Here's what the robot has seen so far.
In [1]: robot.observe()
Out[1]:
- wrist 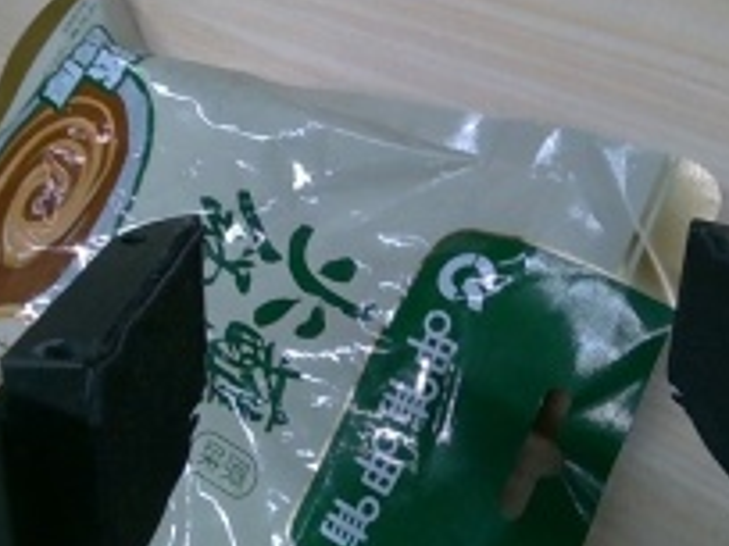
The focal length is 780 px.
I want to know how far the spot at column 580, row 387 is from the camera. Seen from the camera, the spot at column 580, row 387 lies at a depth of 0.141 m.
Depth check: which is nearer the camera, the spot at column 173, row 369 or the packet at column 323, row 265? Measured from the camera, the closer of the spot at column 173, row 369 and the packet at column 323, row 265 is the spot at column 173, row 369.
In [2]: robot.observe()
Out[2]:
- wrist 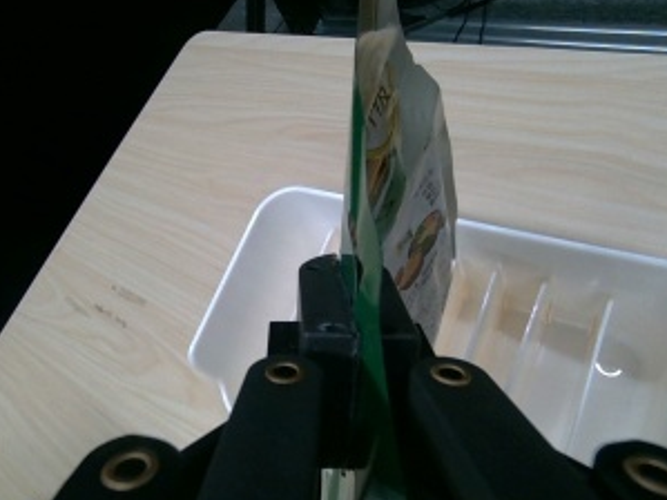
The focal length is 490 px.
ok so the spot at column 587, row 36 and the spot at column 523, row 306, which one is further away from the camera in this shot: Of the spot at column 587, row 36 and the spot at column 523, row 306, the one with the larger depth is the spot at column 587, row 36.
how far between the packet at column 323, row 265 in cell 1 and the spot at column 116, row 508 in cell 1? Measured point to point, the packet at column 323, row 265 in cell 1 and the spot at column 116, row 508 in cell 1 are 0.099 m apart.
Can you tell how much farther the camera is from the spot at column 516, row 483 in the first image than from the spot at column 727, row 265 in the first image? The extra depth of the spot at column 516, row 483 in the first image over the spot at column 727, row 265 in the first image is 0.051 m.
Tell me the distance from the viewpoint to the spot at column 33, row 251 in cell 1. The camera is separated from the spot at column 33, row 251 in cell 1 by 0.173 m.
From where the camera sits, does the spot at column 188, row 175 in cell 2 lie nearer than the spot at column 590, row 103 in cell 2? No
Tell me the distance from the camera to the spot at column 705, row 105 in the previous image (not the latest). The estimated depth of the spot at column 705, row 105 in the previous image (not the latest) from the camera is 0.175 m.
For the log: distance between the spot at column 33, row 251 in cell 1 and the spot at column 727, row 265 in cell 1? The estimated distance from the spot at column 727, row 265 in cell 1 to the spot at column 33, row 251 in cell 1 is 0.143 m.
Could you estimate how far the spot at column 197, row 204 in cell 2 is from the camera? The camera's distance to the spot at column 197, row 204 in cell 2 comes out to 0.456 m.
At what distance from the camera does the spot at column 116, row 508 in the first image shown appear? The spot at column 116, row 508 in the first image shown sits 0.071 m from the camera.
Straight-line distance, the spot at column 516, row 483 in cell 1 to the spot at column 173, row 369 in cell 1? In the real scene, the spot at column 516, row 483 in cell 1 and the spot at column 173, row 369 in cell 1 are separated by 0.076 m, point to point.
